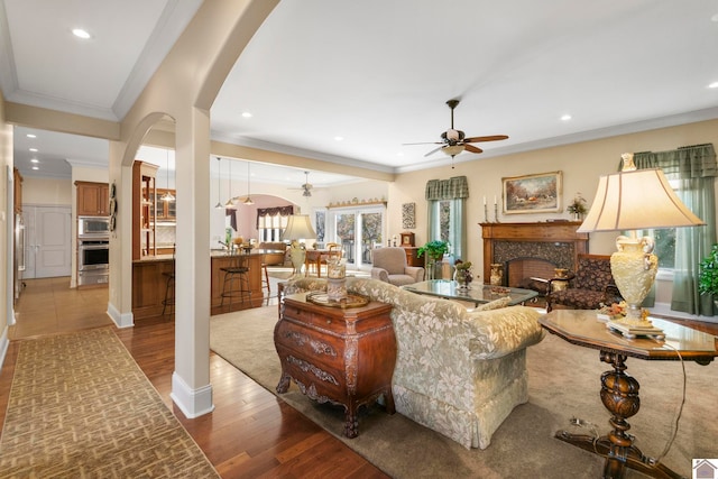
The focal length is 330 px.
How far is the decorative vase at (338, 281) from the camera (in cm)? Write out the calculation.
Edges: (336, 256), (336, 301)
Real size ~ 31.0 cm
Size in the image = 301 - 256 = 45 px
Depth = focal length * real size / size in the image = 330 * 31.0 / 45 = 227.3 cm
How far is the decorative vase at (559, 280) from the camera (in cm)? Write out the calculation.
Edges: (559, 268), (559, 290)
Real size ~ 35.4 cm
Size in the image = 290 - 268 = 22 px
Depth = focal length * real size / size in the image = 330 * 35.4 / 22 = 531.0 cm
